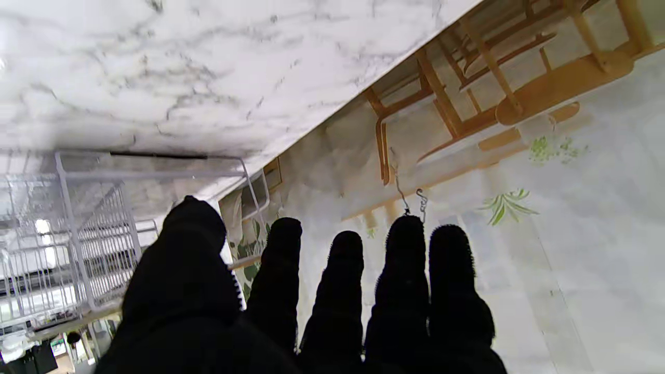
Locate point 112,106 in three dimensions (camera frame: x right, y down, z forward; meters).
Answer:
(-0.201, -0.087, 0.266)

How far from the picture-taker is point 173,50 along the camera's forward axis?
0.23m

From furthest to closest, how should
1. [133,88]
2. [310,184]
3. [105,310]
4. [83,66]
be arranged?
[310,184] → [105,310] → [133,88] → [83,66]

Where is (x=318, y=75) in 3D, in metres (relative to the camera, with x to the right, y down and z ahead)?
(-0.009, -0.145, 0.335)

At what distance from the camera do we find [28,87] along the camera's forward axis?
21.1 centimetres

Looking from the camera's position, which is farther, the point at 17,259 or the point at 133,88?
the point at 17,259

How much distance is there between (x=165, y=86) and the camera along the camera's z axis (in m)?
0.26

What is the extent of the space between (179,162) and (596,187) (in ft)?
2.03

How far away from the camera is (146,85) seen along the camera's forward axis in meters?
0.25

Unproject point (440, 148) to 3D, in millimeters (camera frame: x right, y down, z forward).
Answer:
(230, -102, 571)

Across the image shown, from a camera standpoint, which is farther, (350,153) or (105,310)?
(350,153)

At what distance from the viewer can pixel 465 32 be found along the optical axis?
0.56 m

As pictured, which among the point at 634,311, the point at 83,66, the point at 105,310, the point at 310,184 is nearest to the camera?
the point at 83,66

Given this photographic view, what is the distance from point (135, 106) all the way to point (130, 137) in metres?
0.07

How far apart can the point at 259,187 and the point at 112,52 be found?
2.450 ft

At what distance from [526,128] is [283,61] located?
1.409 ft

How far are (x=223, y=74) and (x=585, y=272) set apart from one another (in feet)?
1.85

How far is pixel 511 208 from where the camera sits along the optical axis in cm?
48.6

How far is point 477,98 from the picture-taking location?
0.54m

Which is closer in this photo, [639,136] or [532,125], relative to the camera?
[639,136]

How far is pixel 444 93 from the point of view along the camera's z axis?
22.65 inches

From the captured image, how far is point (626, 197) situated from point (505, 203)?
15.1 cm

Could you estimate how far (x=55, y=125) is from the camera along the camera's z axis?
262 millimetres
